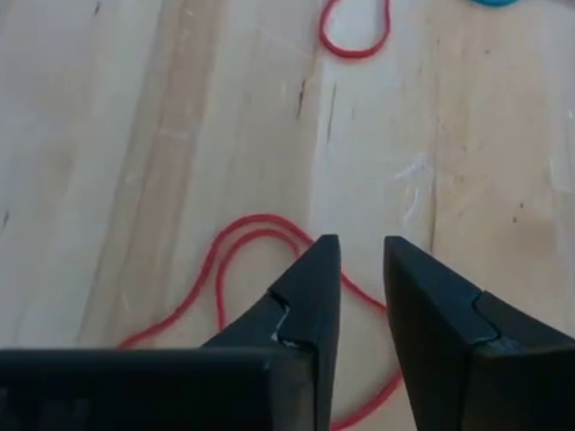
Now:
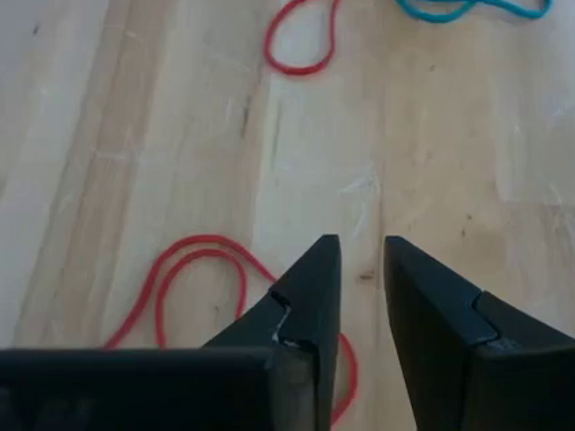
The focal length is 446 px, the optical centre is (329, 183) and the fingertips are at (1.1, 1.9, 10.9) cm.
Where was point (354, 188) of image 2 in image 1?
[407, 173]
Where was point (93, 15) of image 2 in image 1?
out of view
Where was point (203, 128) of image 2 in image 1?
[259, 109]
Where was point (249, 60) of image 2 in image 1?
[303, 42]
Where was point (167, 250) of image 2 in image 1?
[227, 228]
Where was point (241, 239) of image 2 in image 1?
[297, 220]
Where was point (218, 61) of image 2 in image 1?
[272, 43]
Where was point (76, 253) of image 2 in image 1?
[142, 228]
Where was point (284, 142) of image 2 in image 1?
[338, 125]
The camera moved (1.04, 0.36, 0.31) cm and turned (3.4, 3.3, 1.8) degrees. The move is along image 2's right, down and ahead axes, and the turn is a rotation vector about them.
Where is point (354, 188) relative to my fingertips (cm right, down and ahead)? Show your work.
Match in image 1: (407, 173)
Lens distortion: small
Corrected for the turn = (407, 173) rotated by (-3.4, -3.3, -1.8) degrees = (381, 197)
Shift in x = 381 - 354 = 27 px
Pixels from centre = 381 - 329 = 52 px
Depth = (focal length * move right - pixels from centre * move ahead) / shift = (446 * 1.04 - 52 * 0.31) / 27 = (463.84 - 16.12) / 27 = 447.72 / 27 = 16.6 cm
Right of the camera = (x - centre x) * depth / focal length = (354 - 329) * 16.6 / 446 = 0.9 cm
Down from the camera = (y - centre y) * depth / focal length = (188 - 183) * 16.6 / 446 = 0.2 cm
From the fingertips = (right, down, depth) - fingertips = (0.9, 0.2, 16.6) - (1.1, 1.9, 10.9) = (-0.2, -1.7, 5.7) cm
Would the fingertips close on that exact spot? no
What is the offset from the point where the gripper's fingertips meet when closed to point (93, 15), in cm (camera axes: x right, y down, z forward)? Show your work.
Match in image 1: out of view, so can't triangulate
Depth by eye ~ 18.5 cm
Right of the camera = (x - centre x) * depth / focal length = (93 - 329) * 18.5 / 446 = -9.8 cm
Down from the camera = (y - centre y) * depth / focal length = (15 - 183) * 18.5 / 446 = -7.0 cm
From the fingertips = (right, down, depth) - fingertips = (-9.8, -7.0, 18.5) - (1.1, 1.9, 10.9) = (-10.9, -8.9, 7.6) cm
Would the fingertips close on that exact spot? no
